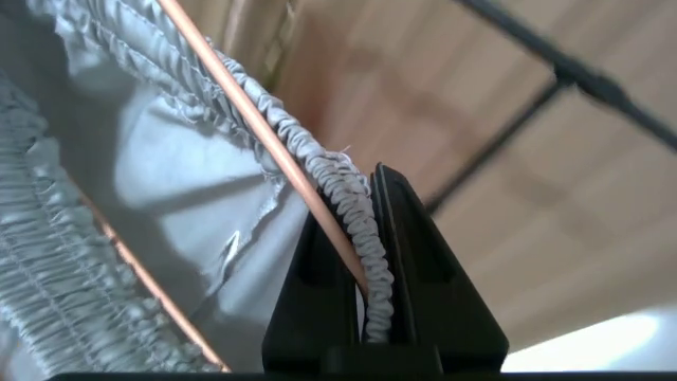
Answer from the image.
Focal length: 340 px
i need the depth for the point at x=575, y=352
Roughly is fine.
about 999 mm
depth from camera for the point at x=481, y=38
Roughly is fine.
about 641 mm
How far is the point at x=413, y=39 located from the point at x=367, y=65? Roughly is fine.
about 109 mm
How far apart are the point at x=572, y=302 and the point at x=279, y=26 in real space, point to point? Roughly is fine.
about 1123 mm
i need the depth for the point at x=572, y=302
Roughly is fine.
about 1034 mm
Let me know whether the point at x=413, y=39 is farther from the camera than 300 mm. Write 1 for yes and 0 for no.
1
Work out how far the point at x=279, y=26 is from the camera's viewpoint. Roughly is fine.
about 725 mm
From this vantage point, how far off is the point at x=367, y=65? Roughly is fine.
about 740 mm
